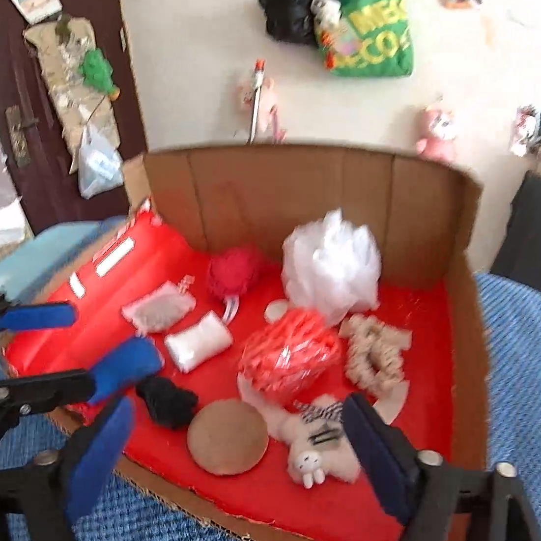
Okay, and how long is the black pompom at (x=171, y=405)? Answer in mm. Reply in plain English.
That's around 44mm.
